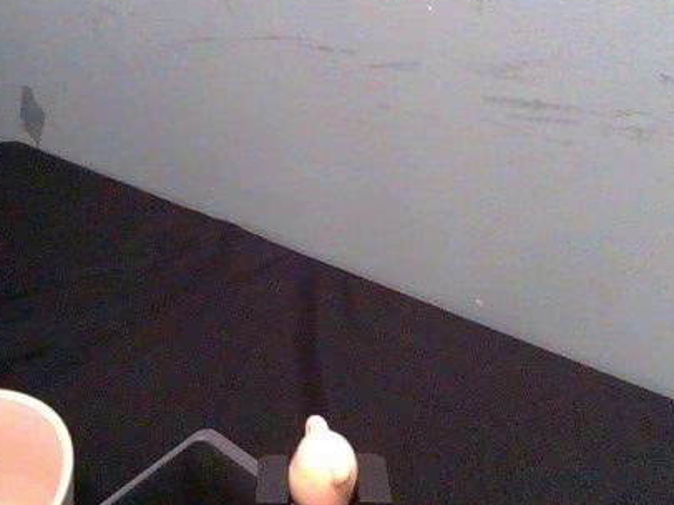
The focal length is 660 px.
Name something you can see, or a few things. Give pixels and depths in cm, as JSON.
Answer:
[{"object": "handle", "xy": [324, 467], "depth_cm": 14.4}]

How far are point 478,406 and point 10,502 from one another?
26.5cm

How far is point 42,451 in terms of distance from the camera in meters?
0.298

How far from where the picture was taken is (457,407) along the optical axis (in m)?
0.397

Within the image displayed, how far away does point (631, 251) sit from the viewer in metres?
0.391

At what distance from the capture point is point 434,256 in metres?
0.485

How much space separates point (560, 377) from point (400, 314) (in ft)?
0.382

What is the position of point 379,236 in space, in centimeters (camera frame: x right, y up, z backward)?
(3.2, 1.2, -51.0)

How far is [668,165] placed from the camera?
36.0cm

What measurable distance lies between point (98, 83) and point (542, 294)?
0.497m

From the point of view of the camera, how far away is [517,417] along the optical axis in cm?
38.8

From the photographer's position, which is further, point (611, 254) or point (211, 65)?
point (211, 65)

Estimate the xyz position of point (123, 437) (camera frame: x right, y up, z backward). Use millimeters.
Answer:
(-126, -109, -375)

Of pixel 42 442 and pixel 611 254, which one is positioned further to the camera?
pixel 611 254

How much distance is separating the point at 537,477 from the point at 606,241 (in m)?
0.144

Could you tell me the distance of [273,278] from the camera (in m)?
0.525

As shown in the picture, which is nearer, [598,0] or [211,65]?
[598,0]

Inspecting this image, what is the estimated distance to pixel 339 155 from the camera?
19.83 inches
